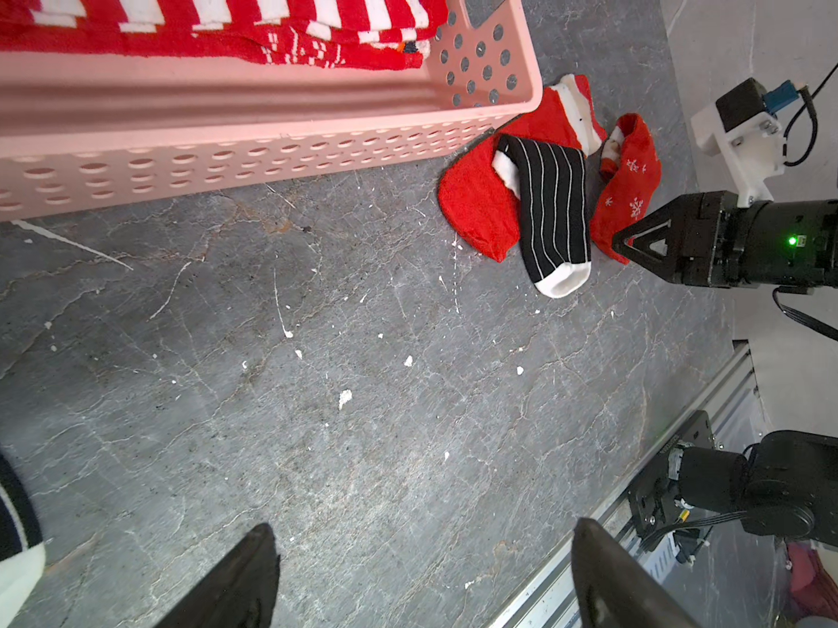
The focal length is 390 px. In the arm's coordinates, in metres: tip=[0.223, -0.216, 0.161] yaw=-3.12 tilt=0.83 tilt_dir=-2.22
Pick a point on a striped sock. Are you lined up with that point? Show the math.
Striped sock: at (542, 176)
Going straight down, the gripper lands at: (277, 460)
Error right in the picture ≈ 0.202 m
Error up in the picture ≈ 0.207 m
Picture right, in the arm's axes = (cos(yaw), sin(yaw)) = (cos(-3.12), sin(-3.12)) = (-1.000, -0.022)
Picture up, in the arm's axes = (-sin(yaw), cos(yaw)) = (0.022, -1.000)
Move = error right × picture right + error up × picture up = 0.202 × (-1.000, -0.022) + 0.207 × (0.022, -1.000) = (-0.197, -0.211) m
Target = tip + move = (0.223, -0.216) + (-0.197, -0.211) = (0.026, -0.427) m
Length of the move = √((-0.197)² + (-0.211)²) = 0.289 m
Lined up (within 0.02 m)? 0.289 ≥ 0.02, so no
